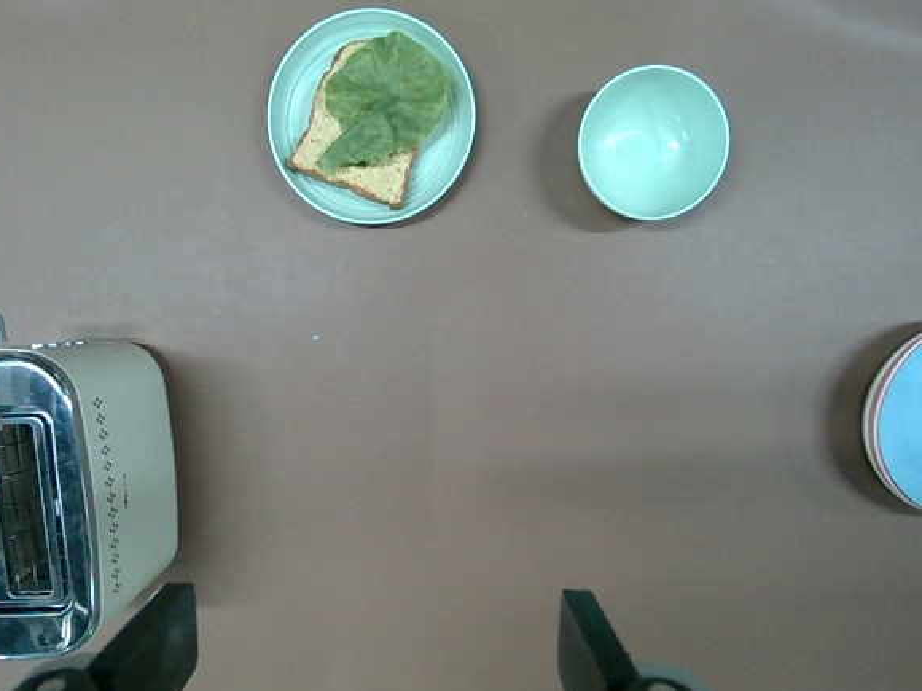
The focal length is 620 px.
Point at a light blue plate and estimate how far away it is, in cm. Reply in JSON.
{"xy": [441, 158], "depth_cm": 60.1}
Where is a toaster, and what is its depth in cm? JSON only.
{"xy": [64, 422], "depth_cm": 47.1}
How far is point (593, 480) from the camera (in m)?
0.639
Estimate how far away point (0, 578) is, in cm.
49.2
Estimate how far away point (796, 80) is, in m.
0.591
